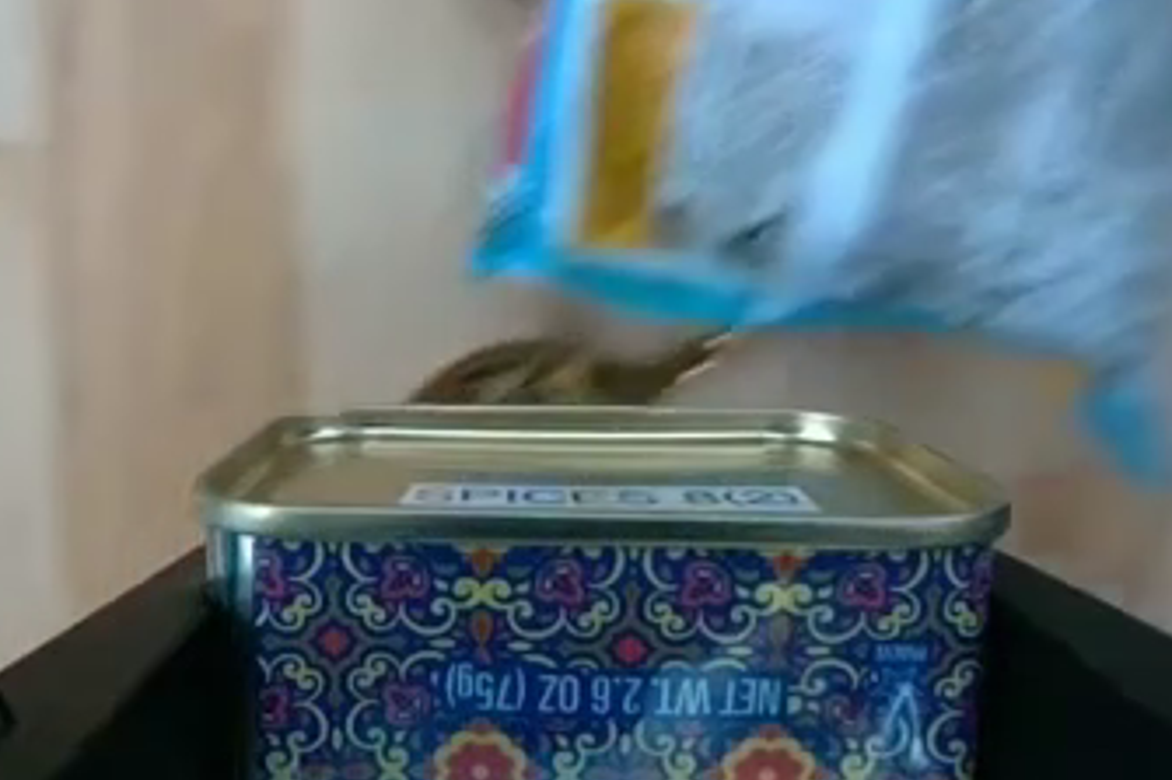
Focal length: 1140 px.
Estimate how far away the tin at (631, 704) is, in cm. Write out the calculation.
Physical span ≈ 5.3 cm
Opposite edges: (246, 704), (974, 704)
Span in pixels = 974 − 246 = 728 px
Distance from the camera = focal length × physical span ÷ span in pixels = 1140 × 5.3 ÷ 728 = 8.3 cm
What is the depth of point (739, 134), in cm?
16.6
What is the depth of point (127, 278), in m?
0.198
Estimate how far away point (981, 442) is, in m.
0.215
